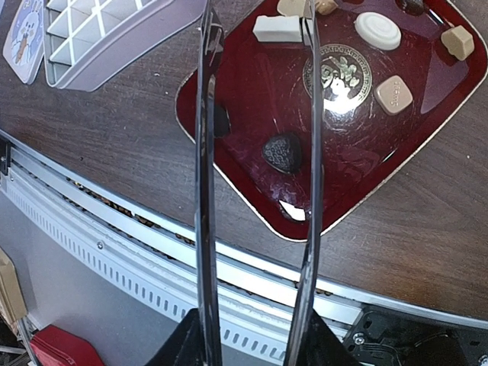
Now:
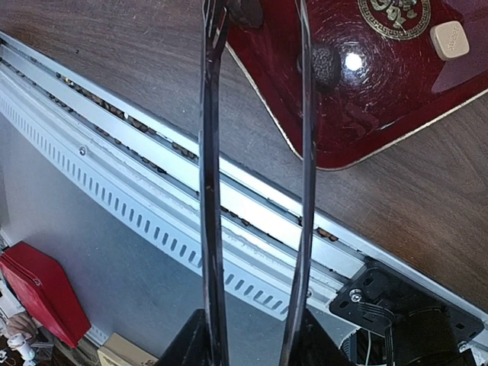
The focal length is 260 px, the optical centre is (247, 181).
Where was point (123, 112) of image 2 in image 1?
[129, 211]
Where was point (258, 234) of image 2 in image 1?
[262, 301]
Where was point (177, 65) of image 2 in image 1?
[167, 168]
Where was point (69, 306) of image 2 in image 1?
out of view
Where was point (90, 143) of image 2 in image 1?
[105, 238]
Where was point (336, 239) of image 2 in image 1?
[331, 294]
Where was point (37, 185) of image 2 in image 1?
[62, 275]
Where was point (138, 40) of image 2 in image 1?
[131, 148]
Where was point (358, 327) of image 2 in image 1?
[370, 364]
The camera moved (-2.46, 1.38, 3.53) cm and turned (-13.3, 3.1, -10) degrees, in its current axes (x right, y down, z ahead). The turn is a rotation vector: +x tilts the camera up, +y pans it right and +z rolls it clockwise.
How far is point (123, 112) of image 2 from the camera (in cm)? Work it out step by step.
In image 1: (129, 211)
Lens distortion: too large to triangulate
Depth by eye ≈ 22.7 cm
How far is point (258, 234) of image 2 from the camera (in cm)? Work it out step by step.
In image 1: (262, 301)
Lens distortion: too large to triangulate
Depth by eye ≈ 22.8 cm
